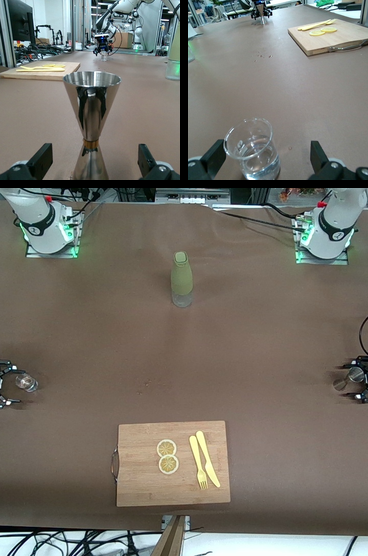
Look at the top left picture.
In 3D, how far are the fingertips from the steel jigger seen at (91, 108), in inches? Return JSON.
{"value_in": 3.0}

